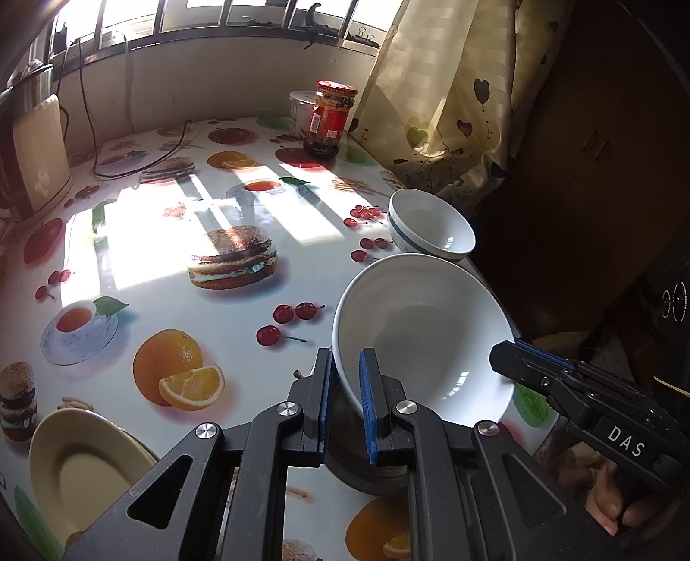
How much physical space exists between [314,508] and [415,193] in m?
0.35

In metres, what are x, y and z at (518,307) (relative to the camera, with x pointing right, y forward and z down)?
(0.697, 0.887, 0.069)

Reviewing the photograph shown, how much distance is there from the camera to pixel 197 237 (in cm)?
25.3

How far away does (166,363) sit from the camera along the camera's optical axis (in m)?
0.17

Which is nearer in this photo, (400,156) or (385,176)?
(385,176)

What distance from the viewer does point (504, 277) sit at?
0.91 meters

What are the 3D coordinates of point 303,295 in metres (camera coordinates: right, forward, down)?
(-0.037, 0.250, 0.006)

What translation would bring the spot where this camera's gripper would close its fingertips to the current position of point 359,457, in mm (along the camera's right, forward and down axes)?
(10, 5, 66)

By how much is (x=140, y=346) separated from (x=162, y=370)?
0.104ft

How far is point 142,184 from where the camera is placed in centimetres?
27.6

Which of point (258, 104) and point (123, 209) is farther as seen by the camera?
point (258, 104)

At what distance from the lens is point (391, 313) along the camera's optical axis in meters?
0.16

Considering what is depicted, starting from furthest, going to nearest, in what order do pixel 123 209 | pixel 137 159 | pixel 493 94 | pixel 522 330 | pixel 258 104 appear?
pixel 522 330
pixel 258 104
pixel 493 94
pixel 137 159
pixel 123 209

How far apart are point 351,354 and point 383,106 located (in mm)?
585

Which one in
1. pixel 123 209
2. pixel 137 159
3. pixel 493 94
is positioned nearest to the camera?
pixel 123 209

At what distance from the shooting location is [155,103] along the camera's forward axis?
0.34 metres

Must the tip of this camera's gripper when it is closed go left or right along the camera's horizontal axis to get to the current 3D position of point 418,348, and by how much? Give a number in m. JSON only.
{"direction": "right", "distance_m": 0.048}

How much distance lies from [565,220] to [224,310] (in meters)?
1.01

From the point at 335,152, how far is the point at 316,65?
288 mm

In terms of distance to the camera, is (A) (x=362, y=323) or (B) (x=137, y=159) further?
(B) (x=137, y=159)

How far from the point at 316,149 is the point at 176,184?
23.8cm

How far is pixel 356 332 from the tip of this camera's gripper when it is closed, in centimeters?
1.8

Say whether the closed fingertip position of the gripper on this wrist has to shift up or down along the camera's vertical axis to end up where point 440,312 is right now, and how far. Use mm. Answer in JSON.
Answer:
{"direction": "up", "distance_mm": 20}

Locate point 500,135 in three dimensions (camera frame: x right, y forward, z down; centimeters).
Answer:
(34.3, 43.0, -33.5)

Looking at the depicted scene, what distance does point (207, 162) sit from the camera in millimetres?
341

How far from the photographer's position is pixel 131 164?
298mm

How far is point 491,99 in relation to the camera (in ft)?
1.31
